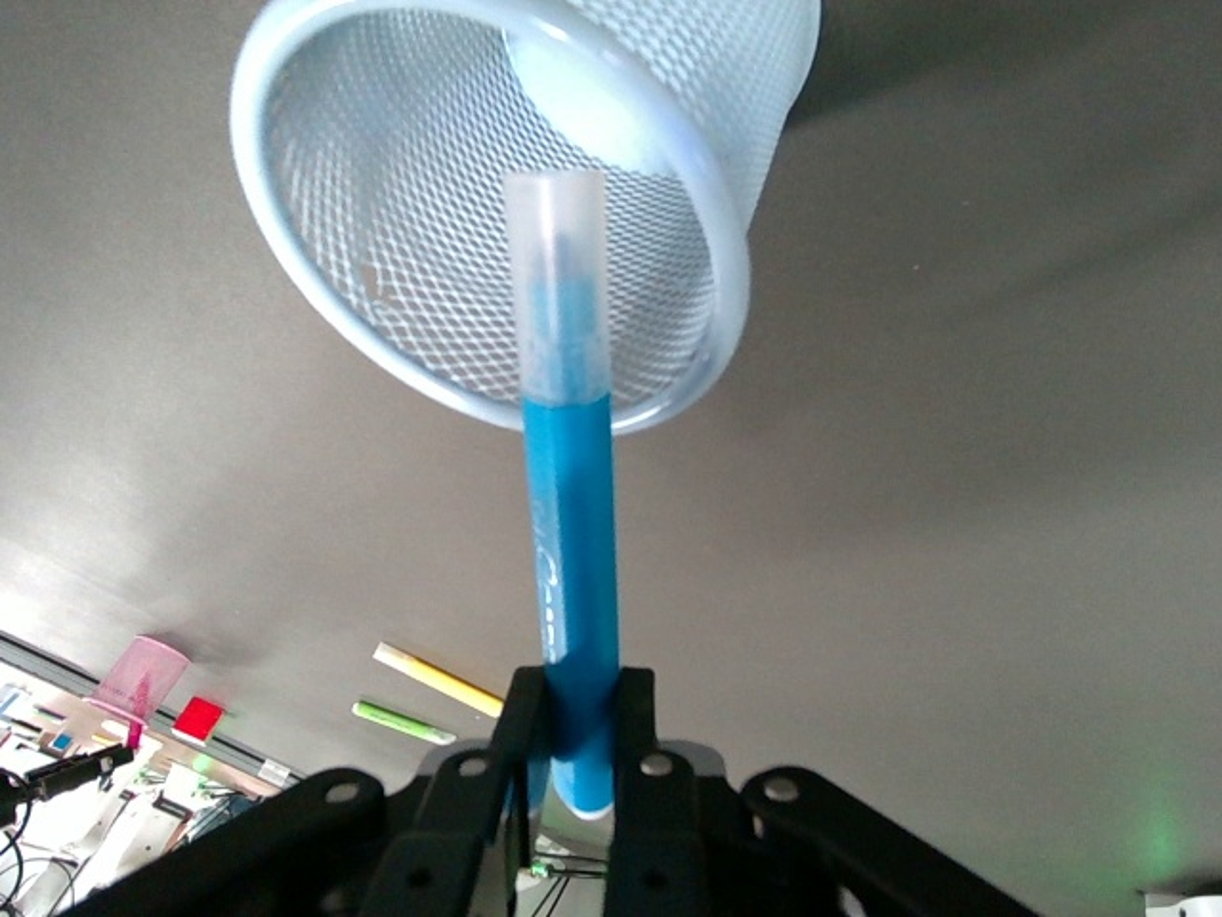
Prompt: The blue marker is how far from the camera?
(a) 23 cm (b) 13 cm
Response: b

